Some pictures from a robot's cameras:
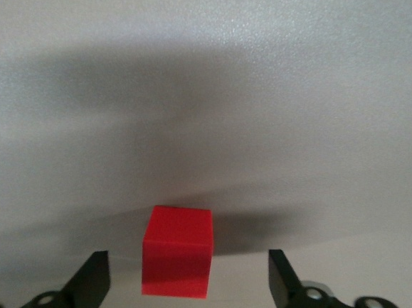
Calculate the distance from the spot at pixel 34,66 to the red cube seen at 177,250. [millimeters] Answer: Somewhere around 118 mm.
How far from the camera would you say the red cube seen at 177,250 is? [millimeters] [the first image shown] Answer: The red cube seen at 177,250 sits about 138 mm away.
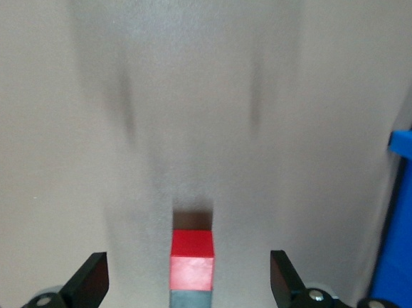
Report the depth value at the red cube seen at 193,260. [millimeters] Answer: Somewhere near 210 mm.
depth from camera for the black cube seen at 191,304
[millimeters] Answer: 222 mm.
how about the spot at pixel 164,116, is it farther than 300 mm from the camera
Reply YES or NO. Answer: NO
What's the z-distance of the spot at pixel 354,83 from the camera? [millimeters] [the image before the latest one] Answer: It's 144 mm away.
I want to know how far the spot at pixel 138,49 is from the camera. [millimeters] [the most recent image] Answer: The camera is 195 mm from the spot at pixel 138,49.
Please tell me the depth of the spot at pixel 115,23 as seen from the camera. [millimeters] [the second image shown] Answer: Somewhere near 189 mm.
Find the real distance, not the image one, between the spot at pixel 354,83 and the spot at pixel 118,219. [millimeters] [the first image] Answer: ~154 mm
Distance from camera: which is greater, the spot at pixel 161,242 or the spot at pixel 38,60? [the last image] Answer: The farther one is the spot at pixel 161,242.
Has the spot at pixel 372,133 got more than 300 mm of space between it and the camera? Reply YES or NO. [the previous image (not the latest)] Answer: NO
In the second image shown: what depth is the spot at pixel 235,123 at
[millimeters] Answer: Looks like 217 mm.
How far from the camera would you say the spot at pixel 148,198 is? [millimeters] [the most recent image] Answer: Around 233 mm.
